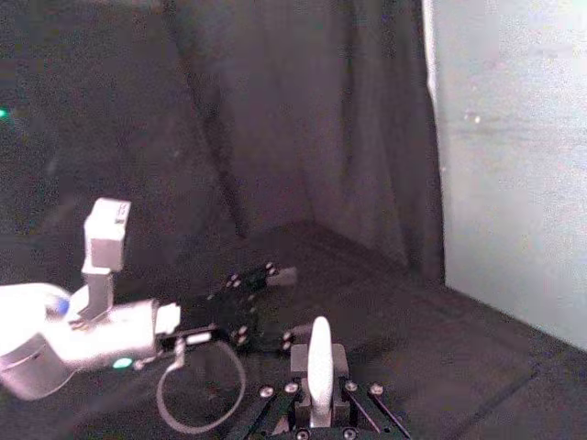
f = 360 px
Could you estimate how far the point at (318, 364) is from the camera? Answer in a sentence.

The point at (318, 364) is at a depth of 5.4 inches.

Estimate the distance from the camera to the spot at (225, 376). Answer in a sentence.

Judging by eye, the spot at (225, 376) is 17.8 inches from the camera.

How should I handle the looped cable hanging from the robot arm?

Keep it clear of the moving joints and avoid pulling on it.

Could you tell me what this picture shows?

A gripper at the bottom edge holds a smooth white elongated object, while a white robot arm with a black gripper reaches in from the left in front of dark curtains and a pale panel.

